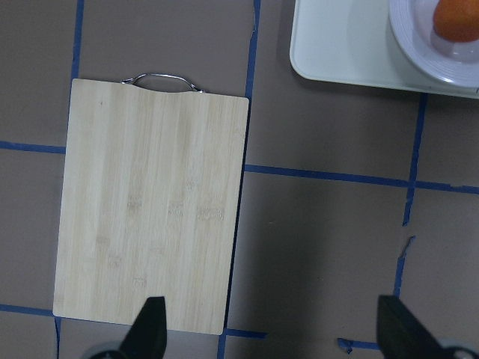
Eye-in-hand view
Per the end effector's camera, does it need to go up or down to point at the orange?
Answer:
Up
fingertips to the orange, forward component along the gripper's axis only (meters)?
Answer:
0.280 m
What lateral offset separates the orange from the gripper's fingertips (meters)?
Answer:
0.249 m right
